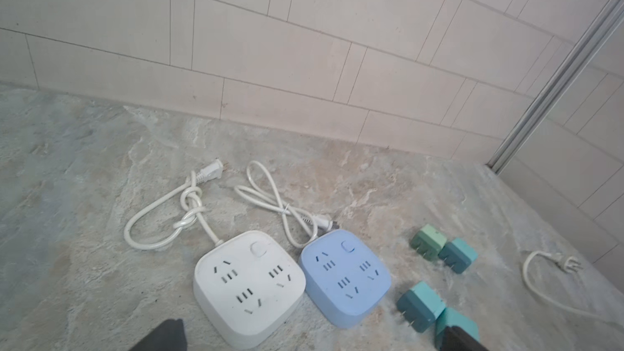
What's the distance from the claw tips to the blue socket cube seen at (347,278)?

0.243 m

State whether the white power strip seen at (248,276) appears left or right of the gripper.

Left

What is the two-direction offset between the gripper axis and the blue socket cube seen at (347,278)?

Right 0.043 m; down 0.160 m

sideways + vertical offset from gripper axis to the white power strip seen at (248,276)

Left 0.065 m; down 0.131 m

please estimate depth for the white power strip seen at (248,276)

0.289 m

